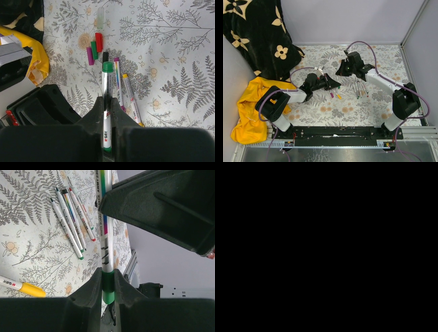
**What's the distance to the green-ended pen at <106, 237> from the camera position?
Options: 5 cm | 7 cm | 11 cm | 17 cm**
11 cm

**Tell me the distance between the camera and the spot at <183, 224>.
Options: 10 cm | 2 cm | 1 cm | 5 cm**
10 cm

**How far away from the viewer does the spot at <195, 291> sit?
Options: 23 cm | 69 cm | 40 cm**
40 cm

